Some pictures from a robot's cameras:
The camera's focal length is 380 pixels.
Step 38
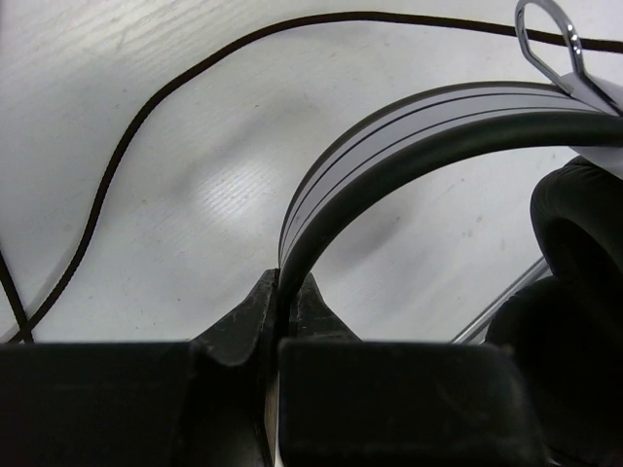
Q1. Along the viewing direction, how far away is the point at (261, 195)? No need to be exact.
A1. 10 inches

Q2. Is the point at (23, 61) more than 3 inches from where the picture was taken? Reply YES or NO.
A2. YES

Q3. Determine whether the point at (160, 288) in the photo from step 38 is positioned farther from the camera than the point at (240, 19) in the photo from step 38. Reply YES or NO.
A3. YES

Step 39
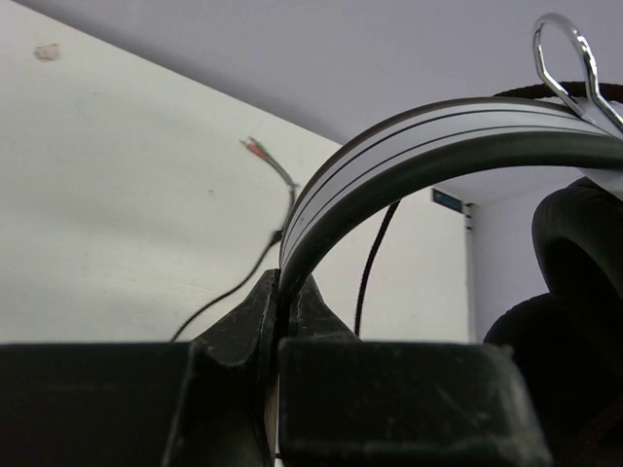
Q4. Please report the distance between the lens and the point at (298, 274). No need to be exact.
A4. 4 inches

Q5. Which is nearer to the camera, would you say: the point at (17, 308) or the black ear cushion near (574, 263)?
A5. The black ear cushion near (574, 263)

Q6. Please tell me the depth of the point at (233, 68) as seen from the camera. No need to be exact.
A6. 22 inches

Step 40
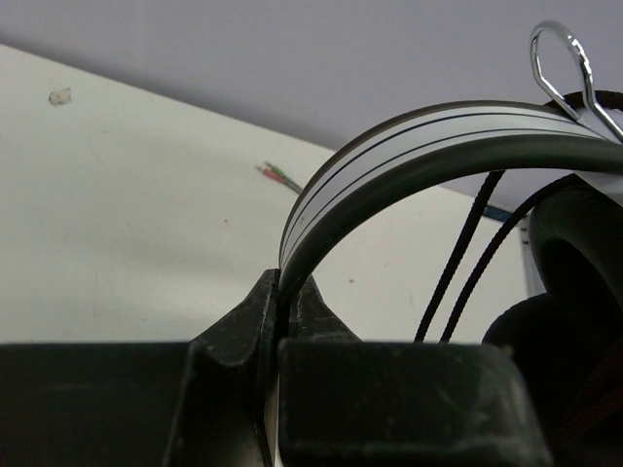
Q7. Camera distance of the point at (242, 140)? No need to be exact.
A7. 23 inches

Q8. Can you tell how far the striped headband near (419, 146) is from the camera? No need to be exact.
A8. 4 inches

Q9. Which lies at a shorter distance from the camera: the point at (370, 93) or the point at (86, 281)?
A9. The point at (86, 281)

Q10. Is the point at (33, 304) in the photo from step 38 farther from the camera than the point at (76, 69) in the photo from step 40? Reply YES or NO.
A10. NO

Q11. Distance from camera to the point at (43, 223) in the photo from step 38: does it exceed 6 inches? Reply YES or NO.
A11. YES

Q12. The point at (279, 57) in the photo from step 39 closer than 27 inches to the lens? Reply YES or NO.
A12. YES

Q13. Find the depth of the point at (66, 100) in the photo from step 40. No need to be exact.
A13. 19 inches

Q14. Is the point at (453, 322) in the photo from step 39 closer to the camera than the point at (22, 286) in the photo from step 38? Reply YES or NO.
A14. NO

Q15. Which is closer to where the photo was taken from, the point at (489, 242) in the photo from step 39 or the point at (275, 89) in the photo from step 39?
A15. The point at (275, 89) in the photo from step 39

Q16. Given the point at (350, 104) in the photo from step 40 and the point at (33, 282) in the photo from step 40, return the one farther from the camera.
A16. The point at (350, 104) in the photo from step 40

